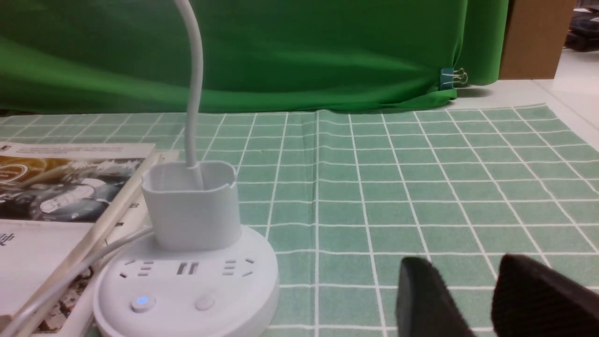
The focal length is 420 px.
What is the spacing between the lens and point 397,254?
381 mm

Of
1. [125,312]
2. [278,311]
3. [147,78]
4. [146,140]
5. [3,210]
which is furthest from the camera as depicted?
[147,78]

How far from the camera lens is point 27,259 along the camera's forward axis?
329 mm

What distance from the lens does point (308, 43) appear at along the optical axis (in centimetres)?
59.8

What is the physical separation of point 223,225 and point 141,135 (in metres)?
0.321

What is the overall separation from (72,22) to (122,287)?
456mm

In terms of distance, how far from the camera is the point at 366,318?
324mm

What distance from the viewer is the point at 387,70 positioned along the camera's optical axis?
60.8 cm

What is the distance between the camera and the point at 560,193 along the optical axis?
447 millimetres

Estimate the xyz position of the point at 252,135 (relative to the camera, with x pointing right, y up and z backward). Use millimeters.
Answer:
(-77, 57, -580)

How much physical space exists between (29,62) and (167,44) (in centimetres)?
20.8

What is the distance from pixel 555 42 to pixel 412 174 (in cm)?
37.7

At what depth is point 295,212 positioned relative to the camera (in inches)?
17.16

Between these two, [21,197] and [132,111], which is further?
[132,111]

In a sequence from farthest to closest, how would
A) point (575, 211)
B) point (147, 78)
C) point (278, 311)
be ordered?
point (147, 78), point (575, 211), point (278, 311)

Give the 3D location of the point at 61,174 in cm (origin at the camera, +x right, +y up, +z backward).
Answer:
(-25.2, 0.2, -43.6)

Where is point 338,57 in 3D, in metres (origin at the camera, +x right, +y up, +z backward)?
(0.043, 0.169, -0.605)

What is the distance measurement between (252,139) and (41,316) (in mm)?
326

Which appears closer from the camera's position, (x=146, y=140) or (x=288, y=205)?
(x=288, y=205)

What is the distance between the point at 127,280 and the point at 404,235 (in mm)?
242

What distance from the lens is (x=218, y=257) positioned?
33.5cm

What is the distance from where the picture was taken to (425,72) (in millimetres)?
607

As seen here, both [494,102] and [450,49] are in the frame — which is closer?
[450,49]
